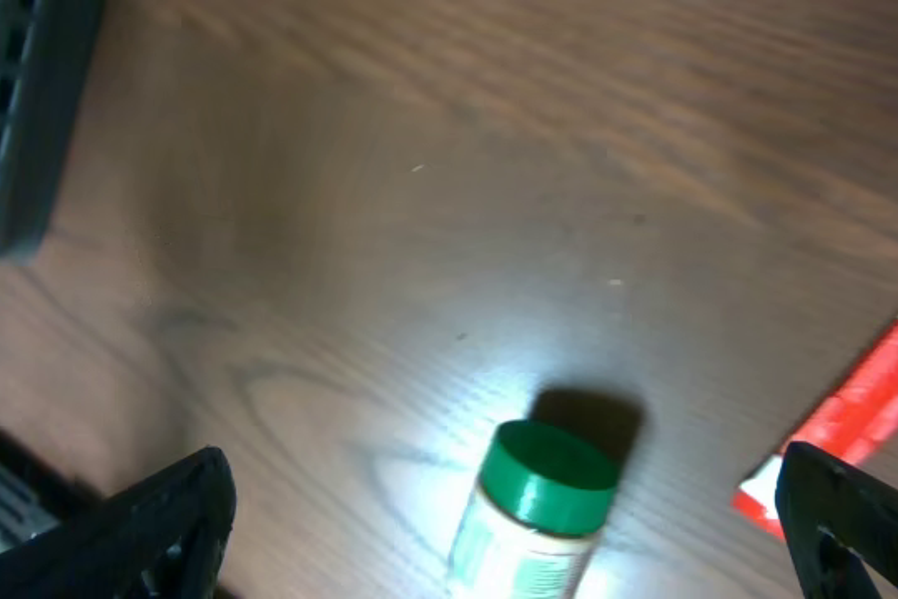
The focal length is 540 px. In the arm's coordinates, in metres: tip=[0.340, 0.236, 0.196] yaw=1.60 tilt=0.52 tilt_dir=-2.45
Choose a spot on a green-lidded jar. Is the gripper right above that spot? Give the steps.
Green-lidded jar: pixel (542, 493)
Spot straight below the gripper: (625, 355)
Offset right in the picture ≈ -0.029 m
Offset up in the picture ≈ -0.056 m
Picture right, in the arm's axes = (cos(yaw), sin(yaw)) = (cos(1.60), sin(1.60)) = (-0.029, 1.000)
Picture up, in the arm's axes = (-sin(yaw), cos(yaw)) = (-1.000, -0.029)
Move = offset right × picture right + offset up × picture up = -0.029 × (-0.029, 1.000) + (-0.056) × (-1.000, -0.029) = (0.057, -0.027) m
Goal = tip + move = (0.340, 0.236) + (0.057, -0.027) = (0.397, 0.209) m
Distance to move = √(0.057² + (-0.027)²) = 0.063 m
Lined up (within 0.02 m)? 0.063 ≥ 0.02, so no
